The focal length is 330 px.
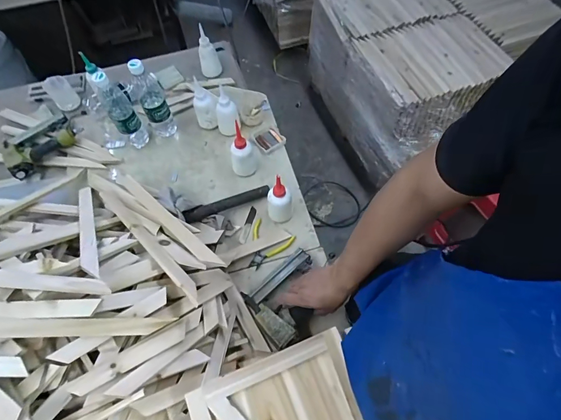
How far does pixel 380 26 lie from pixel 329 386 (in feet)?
4.50

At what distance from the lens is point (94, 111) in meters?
0.98

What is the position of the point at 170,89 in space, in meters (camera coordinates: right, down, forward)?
(-0.353, -0.386, 1.043)

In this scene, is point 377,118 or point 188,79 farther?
point 377,118

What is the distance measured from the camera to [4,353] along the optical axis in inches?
19.99

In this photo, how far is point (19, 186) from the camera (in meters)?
0.88

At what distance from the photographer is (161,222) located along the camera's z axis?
70.3 centimetres

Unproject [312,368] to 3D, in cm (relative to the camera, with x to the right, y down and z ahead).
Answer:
(5.1, 25.1, 52.0)

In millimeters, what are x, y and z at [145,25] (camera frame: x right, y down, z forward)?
(-833, -1137, 2006)

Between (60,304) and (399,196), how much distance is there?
55.0 centimetres

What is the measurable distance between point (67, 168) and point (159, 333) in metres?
0.59

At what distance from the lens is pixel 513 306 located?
233 millimetres

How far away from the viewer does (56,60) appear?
74.79 inches

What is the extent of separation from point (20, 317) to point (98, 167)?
18.95 inches

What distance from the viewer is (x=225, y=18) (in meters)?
2.32

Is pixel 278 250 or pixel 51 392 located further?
pixel 278 250

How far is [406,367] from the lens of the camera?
0.36 m

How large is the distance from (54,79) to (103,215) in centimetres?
51.2

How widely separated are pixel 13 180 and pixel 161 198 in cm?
46.6

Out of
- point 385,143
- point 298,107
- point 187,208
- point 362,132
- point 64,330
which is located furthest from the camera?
point 298,107

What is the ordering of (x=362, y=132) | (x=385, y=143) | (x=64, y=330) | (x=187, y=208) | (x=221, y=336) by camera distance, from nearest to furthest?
1. (x=64, y=330)
2. (x=221, y=336)
3. (x=187, y=208)
4. (x=385, y=143)
5. (x=362, y=132)

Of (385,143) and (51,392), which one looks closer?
(51,392)

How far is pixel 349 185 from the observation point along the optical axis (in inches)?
63.73
